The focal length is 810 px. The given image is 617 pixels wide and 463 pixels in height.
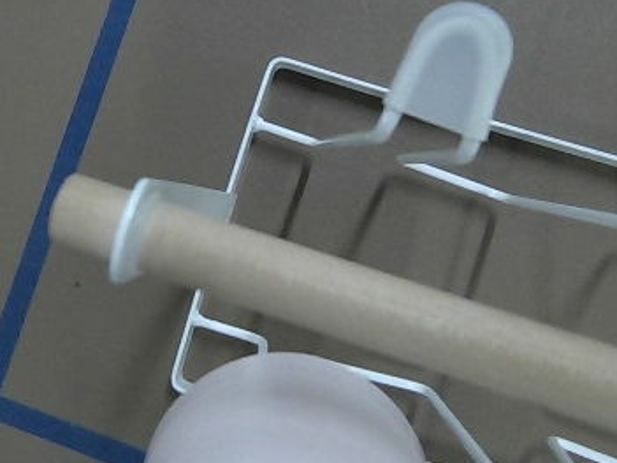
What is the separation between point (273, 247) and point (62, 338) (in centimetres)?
19.7

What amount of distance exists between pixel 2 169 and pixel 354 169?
0.141 meters

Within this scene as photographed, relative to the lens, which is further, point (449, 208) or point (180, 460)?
point (449, 208)

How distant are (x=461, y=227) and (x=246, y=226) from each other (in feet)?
0.267

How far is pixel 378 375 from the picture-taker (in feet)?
1.034

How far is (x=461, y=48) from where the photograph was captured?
0.524 ft

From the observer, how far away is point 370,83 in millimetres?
307

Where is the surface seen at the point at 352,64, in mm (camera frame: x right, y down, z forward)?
(17, -65, 315)

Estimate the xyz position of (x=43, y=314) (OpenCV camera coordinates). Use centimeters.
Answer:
(-10.6, 3.3, 31.9)

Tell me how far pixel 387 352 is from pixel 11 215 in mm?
217

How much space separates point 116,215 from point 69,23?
0.201 metres

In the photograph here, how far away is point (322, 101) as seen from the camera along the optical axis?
12.38 inches

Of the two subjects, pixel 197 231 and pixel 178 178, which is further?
pixel 178 178

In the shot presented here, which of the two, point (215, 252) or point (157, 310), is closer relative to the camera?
point (215, 252)

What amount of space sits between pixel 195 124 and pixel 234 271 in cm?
18.0

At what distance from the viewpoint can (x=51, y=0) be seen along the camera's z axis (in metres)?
0.317

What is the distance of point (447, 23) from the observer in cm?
16.0

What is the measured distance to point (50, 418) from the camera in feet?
1.048

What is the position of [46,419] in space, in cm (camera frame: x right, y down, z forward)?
(-10.4, 7.4, 31.9)

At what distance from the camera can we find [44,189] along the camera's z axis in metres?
0.318

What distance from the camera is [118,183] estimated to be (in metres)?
0.317
